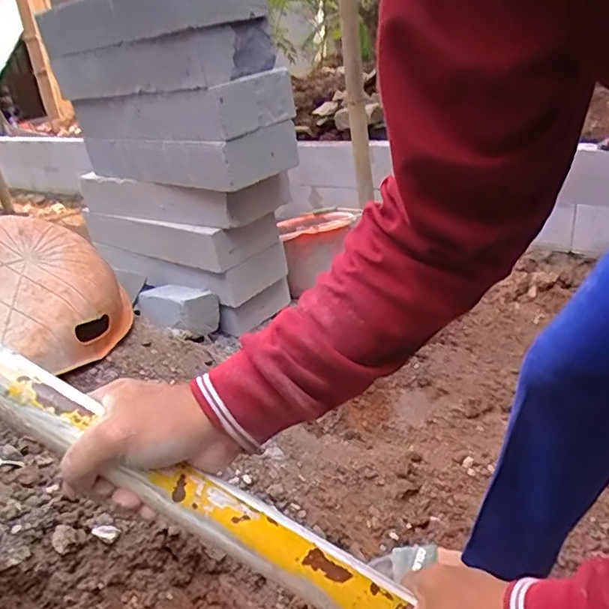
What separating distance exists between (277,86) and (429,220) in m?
0.877

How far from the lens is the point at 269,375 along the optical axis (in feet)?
1.217

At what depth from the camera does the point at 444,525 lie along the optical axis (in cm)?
102.3

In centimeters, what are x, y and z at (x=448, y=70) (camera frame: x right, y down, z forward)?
(7.7, -12.6, 29.6)

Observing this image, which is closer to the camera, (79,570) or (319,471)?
(79,570)

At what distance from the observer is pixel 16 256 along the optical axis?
3.380 feet

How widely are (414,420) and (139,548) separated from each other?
0.672 m

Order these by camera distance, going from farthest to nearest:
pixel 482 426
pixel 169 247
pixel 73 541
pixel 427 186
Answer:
pixel 169 247 > pixel 482 426 > pixel 73 541 > pixel 427 186

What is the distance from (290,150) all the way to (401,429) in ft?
2.196

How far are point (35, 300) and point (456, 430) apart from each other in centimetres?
91.2

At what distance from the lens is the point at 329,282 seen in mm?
395

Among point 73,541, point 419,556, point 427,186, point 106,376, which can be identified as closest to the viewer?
point 427,186

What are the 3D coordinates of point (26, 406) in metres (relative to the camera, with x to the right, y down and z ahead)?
(-0.186, 0.069, 0.368)

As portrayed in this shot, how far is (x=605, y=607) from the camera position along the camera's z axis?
296 mm

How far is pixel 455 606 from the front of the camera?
1.193ft

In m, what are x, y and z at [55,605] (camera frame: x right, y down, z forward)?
(-0.336, 0.406, 0.741)

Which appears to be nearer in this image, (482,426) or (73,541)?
(73,541)

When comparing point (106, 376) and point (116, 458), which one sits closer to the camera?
point (116, 458)

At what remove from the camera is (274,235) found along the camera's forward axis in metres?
1.380

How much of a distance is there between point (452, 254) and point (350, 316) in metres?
0.080

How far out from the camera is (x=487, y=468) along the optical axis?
1109mm

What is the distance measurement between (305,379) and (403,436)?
2.922 feet

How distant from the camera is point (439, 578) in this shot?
1.267 ft
